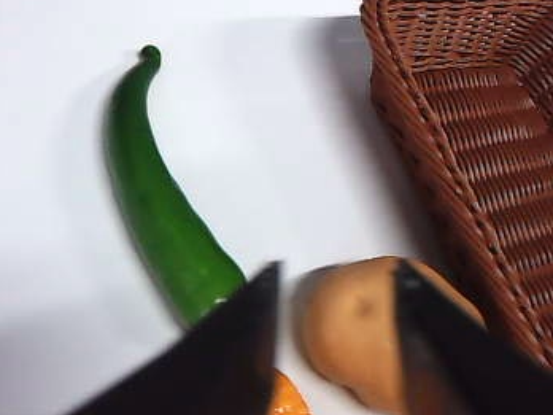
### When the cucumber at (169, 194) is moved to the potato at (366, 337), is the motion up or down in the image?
down

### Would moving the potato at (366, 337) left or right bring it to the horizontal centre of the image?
left

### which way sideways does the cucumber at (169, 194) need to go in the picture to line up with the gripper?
right

